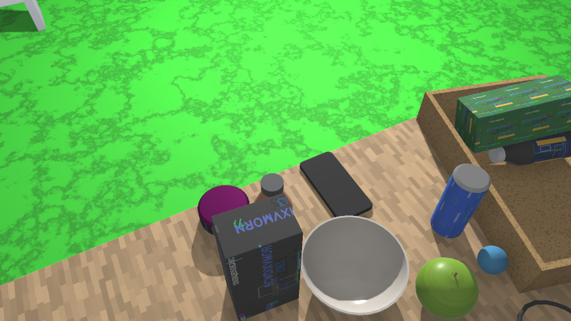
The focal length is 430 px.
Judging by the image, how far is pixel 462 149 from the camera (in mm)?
723

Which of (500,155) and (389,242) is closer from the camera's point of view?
(389,242)

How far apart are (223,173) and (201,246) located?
1229mm

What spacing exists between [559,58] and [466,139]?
218.4 centimetres

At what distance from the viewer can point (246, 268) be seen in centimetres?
49.8

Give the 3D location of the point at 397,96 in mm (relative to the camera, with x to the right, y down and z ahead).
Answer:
(593, -338, 2244)

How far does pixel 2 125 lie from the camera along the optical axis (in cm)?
209.7

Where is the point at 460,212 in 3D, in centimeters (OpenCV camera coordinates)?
(26.1, 7.8, 63.5)

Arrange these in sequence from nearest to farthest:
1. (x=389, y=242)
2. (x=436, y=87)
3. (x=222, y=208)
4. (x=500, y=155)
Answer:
(x=389, y=242), (x=222, y=208), (x=500, y=155), (x=436, y=87)

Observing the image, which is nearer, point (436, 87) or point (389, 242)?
point (389, 242)

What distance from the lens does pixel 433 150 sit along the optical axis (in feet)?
2.69

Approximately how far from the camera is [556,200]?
29.19 inches

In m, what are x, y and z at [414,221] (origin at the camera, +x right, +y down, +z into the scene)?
(0.217, 0.104, 0.716)

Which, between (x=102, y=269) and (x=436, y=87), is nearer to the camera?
(x=102, y=269)

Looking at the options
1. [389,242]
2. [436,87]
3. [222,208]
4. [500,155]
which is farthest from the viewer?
[436,87]

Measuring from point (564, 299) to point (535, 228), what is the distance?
120mm

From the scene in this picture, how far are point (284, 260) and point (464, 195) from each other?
280mm

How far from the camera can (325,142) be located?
2.03 metres

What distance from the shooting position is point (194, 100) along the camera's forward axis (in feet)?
7.29

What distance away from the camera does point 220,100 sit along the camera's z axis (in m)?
2.22

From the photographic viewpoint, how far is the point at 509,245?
640 mm

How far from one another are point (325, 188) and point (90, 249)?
0.40 metres

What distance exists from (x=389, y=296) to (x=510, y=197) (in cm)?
31.3
